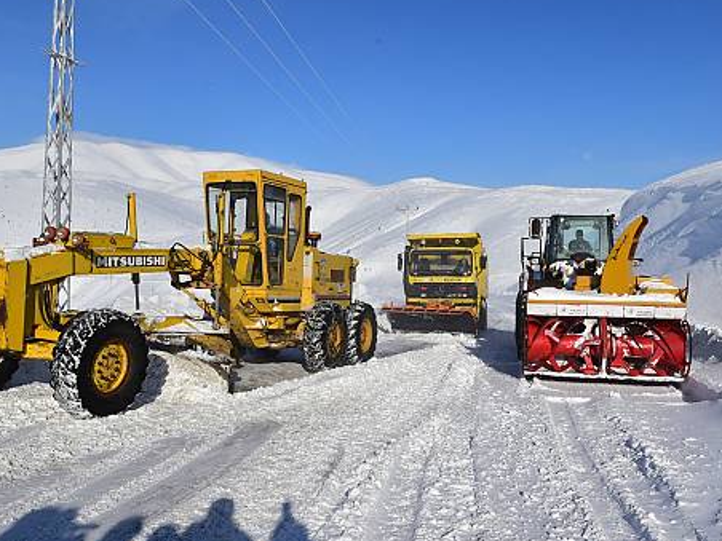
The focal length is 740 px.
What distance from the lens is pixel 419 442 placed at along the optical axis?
19.5ft

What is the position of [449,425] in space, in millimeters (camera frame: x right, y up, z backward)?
(796, -1392, -6643)

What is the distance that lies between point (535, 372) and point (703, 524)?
4.88m

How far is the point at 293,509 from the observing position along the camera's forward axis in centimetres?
439

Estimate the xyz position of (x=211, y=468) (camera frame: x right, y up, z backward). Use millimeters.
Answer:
(-1067, -1414, -5276)

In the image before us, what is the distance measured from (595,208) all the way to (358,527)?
6132cm

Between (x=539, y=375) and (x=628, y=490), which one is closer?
(x=628, y=490)

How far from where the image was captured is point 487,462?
5.45m

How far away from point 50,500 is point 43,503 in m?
0.06

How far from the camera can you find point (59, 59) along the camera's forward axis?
647 inches

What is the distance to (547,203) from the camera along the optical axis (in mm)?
63435

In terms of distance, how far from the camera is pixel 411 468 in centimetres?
526

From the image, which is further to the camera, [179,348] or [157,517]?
[179,348]

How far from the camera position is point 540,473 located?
518cm

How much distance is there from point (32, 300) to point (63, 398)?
48.0 inches

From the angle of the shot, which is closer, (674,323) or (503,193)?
(674,323)

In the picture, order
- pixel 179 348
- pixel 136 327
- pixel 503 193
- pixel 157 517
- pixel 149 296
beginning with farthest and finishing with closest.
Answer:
pixel 503 193 → pixel 149 296 → pixel 179 348 → pixel 136 327 → pixel 157 517

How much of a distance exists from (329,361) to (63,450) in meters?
4.95

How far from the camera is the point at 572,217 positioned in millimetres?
13096

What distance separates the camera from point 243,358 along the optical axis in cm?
1138

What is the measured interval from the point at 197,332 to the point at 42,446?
2933mm

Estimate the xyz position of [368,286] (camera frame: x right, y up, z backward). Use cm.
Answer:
(36, -81, -3767)

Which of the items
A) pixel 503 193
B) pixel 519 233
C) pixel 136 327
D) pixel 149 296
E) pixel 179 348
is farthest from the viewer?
pixel 503 193
